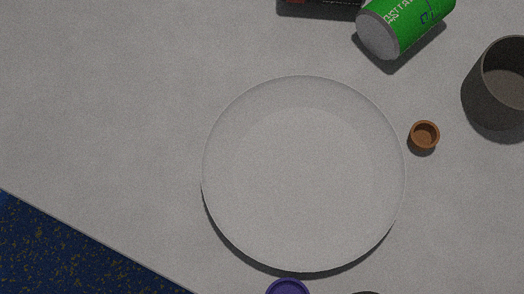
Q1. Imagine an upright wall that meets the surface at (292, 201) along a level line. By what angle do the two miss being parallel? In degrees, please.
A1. 90°

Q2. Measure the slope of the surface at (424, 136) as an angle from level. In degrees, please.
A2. 0°

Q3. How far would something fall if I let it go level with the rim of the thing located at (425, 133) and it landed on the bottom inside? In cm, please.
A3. 1.5 cm

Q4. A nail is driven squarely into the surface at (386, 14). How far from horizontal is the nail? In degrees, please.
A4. 88°

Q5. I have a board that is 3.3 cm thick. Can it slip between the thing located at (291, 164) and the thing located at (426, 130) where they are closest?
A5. no

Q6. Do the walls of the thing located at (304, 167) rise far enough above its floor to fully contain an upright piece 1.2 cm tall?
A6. yes

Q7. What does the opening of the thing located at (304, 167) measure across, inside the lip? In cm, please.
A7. 23.5 cm

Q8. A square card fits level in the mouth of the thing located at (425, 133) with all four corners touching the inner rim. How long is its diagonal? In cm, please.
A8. 2.8 cm

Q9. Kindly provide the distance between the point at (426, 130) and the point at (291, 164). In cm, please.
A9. 17.2 cm

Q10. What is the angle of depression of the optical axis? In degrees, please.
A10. 71°

